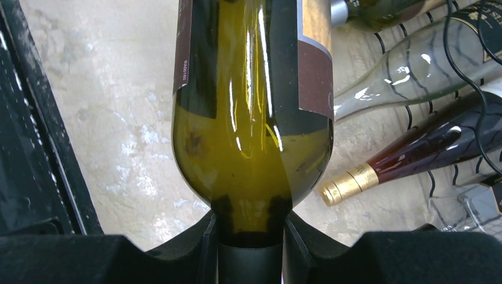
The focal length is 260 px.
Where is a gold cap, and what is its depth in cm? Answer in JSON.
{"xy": [358, 180], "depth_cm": 28.8}
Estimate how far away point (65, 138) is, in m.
0.295
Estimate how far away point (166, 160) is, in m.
0.309
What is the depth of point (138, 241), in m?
0.309
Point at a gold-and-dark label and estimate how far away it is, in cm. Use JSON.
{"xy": [466, 16], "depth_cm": 26.4}
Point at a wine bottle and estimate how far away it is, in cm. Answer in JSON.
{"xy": [253, 109], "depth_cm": 9.0}
